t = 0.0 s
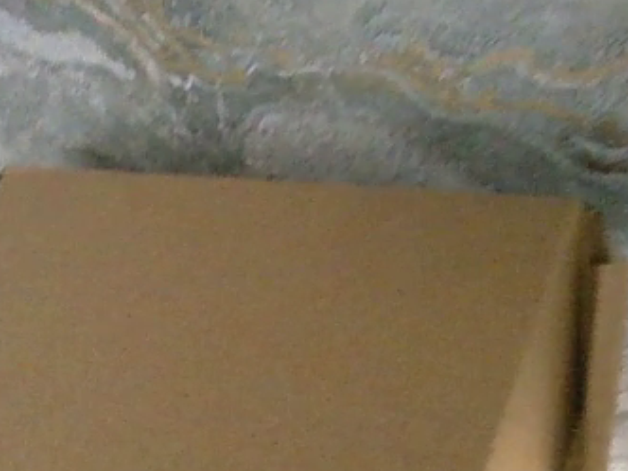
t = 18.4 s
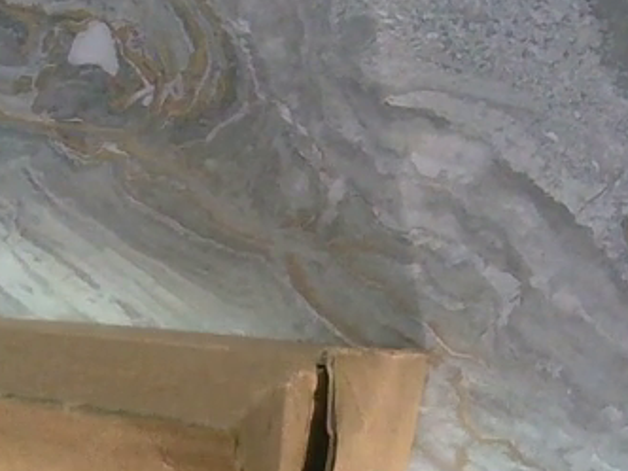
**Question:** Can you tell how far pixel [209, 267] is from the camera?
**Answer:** 260 millimetres.

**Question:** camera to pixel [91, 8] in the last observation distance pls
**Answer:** 269 millimetres.

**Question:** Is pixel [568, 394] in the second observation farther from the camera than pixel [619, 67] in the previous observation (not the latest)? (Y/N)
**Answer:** Y.

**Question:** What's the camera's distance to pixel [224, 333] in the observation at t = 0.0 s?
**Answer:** 172 millimetres.

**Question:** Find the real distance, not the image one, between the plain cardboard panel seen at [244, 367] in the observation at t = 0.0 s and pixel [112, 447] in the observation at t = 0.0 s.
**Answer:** 34 millimetres.

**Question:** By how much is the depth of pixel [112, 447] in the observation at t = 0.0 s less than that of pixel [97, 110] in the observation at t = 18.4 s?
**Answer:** 112 millimetres.

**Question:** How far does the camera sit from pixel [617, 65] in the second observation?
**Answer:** 229 millimetres.

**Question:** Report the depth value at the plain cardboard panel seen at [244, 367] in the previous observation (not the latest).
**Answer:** 164 millimetres.

